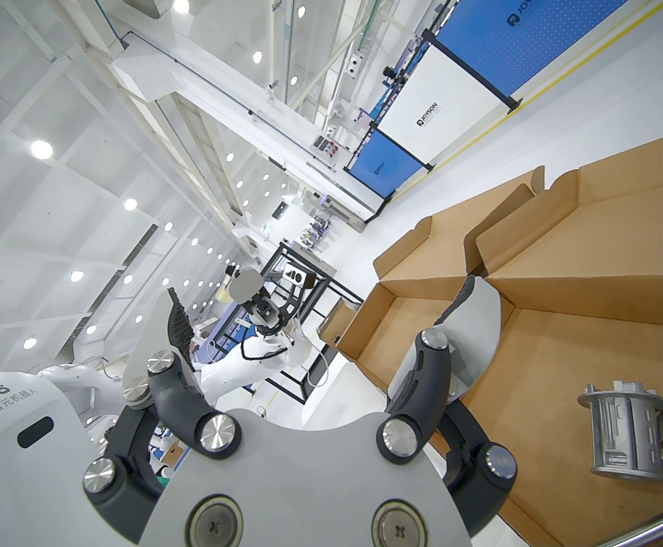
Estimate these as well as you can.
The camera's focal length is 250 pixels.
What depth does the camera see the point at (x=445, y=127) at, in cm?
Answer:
320.9 cm
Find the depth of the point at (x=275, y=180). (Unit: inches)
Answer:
202.8 in
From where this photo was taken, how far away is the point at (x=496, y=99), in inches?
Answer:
100.8 in
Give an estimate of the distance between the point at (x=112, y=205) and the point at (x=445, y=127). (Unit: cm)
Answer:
452.3 cm
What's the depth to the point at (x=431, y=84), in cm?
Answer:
284.7 cm
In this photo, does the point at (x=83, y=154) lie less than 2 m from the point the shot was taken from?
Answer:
nope
